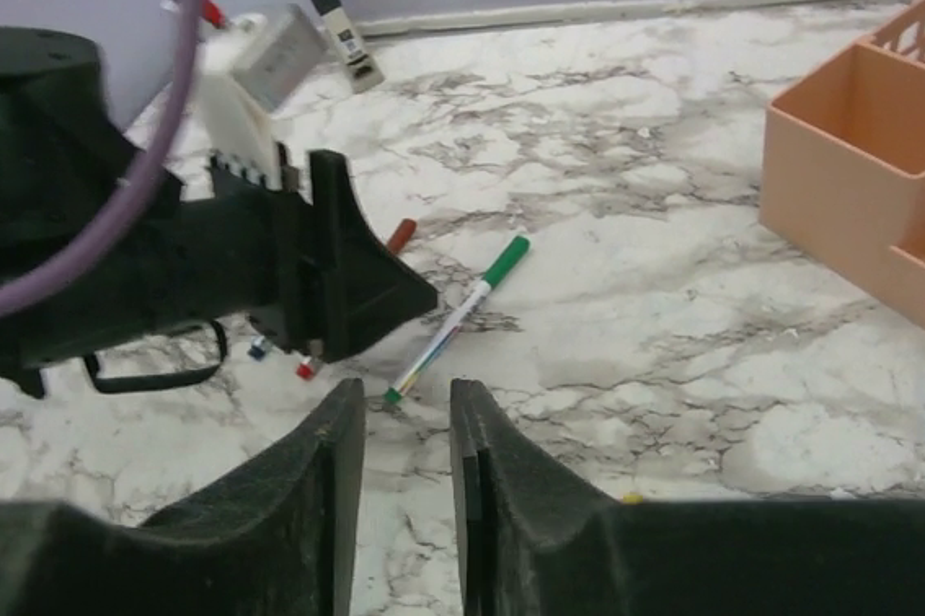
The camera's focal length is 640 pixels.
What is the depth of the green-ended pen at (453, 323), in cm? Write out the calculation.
Real size: about 14.1 cm
Edges: (389, 401), (525, 238)
Apparent size = sqrt((525 - 389)^2 + (401 - 238)^2) = 212 px
Distance from the camera = focal length * real size / apparent size = 640 * 14.1 / 212 = 42.6 cm
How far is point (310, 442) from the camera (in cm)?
10.2
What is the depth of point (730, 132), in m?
0.44
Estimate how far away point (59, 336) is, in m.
0.24
